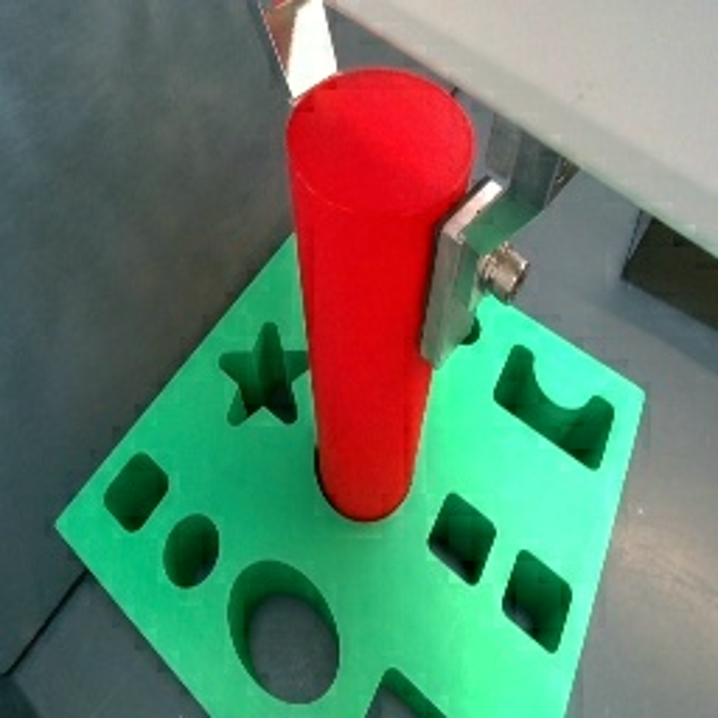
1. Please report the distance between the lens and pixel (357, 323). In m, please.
0.129 m.
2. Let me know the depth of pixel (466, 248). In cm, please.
It's 10.2 cm away.
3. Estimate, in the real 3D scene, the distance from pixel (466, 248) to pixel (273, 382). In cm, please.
Approximately 21.4 cm.
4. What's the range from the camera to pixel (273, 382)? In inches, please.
I'd say 11.7 in.
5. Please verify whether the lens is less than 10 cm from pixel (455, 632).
No
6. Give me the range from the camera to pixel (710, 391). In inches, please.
Somewhere near 12.3 in.
